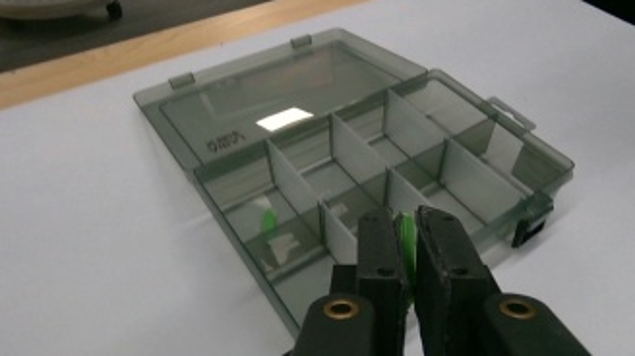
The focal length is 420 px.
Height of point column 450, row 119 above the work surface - 2.2 cm
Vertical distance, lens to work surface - 21.9 cm
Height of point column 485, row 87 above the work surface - 0.0 cm
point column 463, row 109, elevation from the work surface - 3.2 cm
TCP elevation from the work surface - 12.6 cm
